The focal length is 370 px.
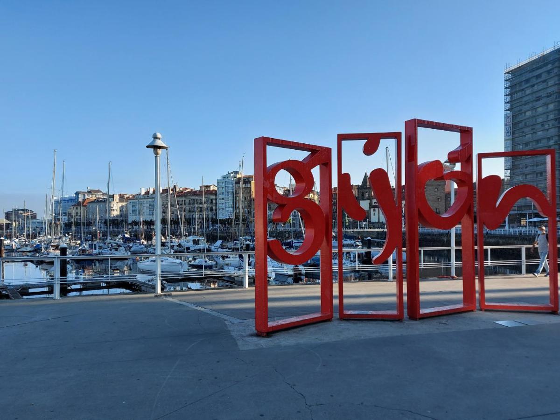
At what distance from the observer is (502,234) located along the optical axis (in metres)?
55.2

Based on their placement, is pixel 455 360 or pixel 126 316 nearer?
pixel 455 360

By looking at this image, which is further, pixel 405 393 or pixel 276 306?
pixel 276 306

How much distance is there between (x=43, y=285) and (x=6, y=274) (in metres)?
20.3

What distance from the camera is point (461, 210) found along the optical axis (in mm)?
7848

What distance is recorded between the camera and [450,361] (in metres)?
4.99

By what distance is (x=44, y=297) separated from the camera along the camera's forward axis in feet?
34.4

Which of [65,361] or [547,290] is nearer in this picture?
[65,361]

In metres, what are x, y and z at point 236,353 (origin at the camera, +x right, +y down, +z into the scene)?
(-0.62, 2.07, 5.33)

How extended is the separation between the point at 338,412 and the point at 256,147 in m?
4.31

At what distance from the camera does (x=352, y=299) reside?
948cm

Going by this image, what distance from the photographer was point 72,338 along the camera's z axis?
6.11 metres

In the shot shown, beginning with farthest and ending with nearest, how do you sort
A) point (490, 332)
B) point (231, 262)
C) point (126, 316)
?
1. point (231, 262)
2. point (126, 316)
3. point (490, 332)

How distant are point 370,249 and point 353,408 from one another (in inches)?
350

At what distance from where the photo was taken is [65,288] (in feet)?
73.9

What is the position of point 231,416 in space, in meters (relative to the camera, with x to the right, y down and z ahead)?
(-0.46, 1.98, 3.52)

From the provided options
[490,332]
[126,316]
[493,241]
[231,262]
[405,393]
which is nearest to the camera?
[405,393]

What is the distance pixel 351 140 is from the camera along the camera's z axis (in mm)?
7250

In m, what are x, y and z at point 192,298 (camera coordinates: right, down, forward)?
(-2.31, 2.34, 9.69)

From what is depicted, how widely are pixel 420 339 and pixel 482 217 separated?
11.3ft

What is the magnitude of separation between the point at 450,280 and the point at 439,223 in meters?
6.13

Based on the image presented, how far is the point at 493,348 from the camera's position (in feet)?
18.2

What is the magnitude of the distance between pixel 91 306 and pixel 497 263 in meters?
14.4
